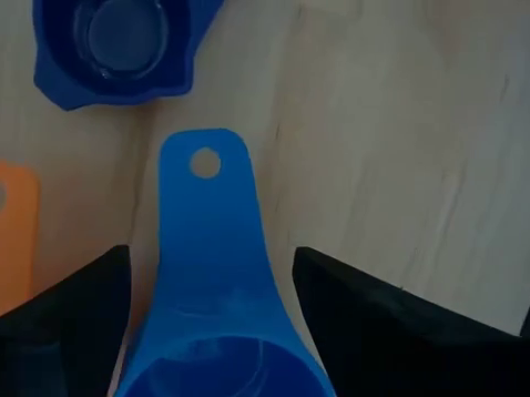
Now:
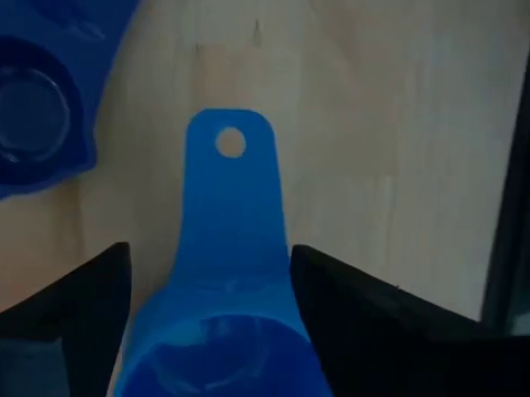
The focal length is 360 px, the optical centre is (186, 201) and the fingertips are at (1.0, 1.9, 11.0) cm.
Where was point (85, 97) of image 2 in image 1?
[197, 19]
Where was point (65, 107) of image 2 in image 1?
[165, 32]
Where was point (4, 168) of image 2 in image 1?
[95, 76]
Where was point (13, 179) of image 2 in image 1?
[104, 87]
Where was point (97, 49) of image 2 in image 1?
out of view
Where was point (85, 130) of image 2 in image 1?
[187, 56]
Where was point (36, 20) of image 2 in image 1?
out of view
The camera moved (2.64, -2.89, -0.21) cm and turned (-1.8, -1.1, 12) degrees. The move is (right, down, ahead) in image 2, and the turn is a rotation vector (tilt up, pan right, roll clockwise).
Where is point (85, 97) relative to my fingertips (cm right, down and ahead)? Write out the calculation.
Match in image 1: (197, 19)
Lens distortion: small
With the camera's turn undone = (197, 19) rotated by (1.8, 1.1, -12) degrees = (164, 6)
Parallax in y = 6 − 97 = -91 px
Pixels from centre = 6 − 201 = -195 px
Depth = (focal length × move down − pixels from centre × move ahead) / parallax = (360 × (-2.89) − (-195) × (-0.21)) / (-91) = (-1040.4 − 40.95) / (-91) = -1081.35 / (-91) = 11.9 cm
Right of the camera = (x − centre x) × depth / focal length = (85 − 186) × 11.9 / 360 = -3.3 cm
Down from the camera = (y − centre y) × depth / focal length = (97 − 201) × 11.9 / 360 = -3.4 cm
Offset = (right, down, depth) − fingertips = (-3.3, -3.4, 11.9) − (1.0, 1.9, 11.0) = (-4.3, -5.3, 0.9) cm
Would closing now pinch that exact spot? no
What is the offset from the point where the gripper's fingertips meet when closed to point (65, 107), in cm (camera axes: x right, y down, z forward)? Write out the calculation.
Match in image 1: (165, 32)
Lens distortion: small
With the camera's turn undone = (165, 32) rotated by (1.8, 1.1, -12) degrees = (135, 26)
Parallax in y = 26 − 107 = -81 px
Pixels from centre = 26 − 201 = -175 px
Depth = (focal length × move down − pixels from centre × move ahead) / parallax = (360 × (-2.89) − (-175) × (-0.21)) / (-81) = (-1040.4 − 36.75) / (-81) = -1077.15 / (-81) = 13.3 cm
Right of the camera = (x − centre x) × depth / focal length = (65 − 186) × 13.3 / 360 = -4.5 cm
Down from the camera = (y − centre y) × depth / focal length = (107 − 201) × 13.3 / 360 = -3.5 cm
Offset = (right, down, depth) − fingertips = (-4.5, -3.5, 13.3) − (1.0, 1.9, 11.0) = (-5.5, -5.4, 2.3) cm
Would closing now pinch that exact spot? no
